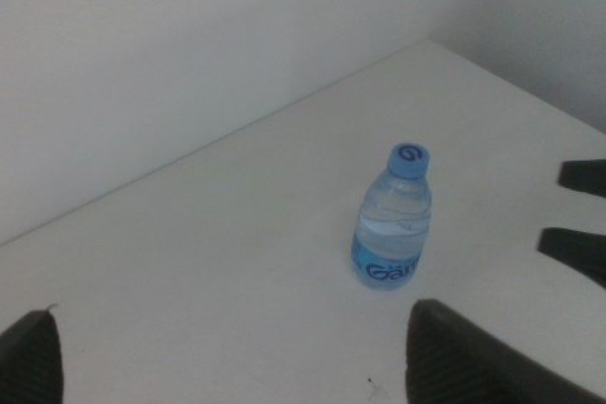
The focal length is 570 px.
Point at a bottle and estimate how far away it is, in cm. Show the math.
Position in the image: (392, 228)
Opposite edges: (360, 207), (428, 224)
Size in the image = sqrt((428 - 360)^2 + (224 - 207)^2) = 70 px
Physical size: about 6.0 cm
Distance from the camera = focal length * physical size / size in the image = 570 * 6.0 / 70 = 48.9 cm
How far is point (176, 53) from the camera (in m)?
0.627
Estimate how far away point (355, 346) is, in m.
0.534
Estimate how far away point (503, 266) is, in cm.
58.5
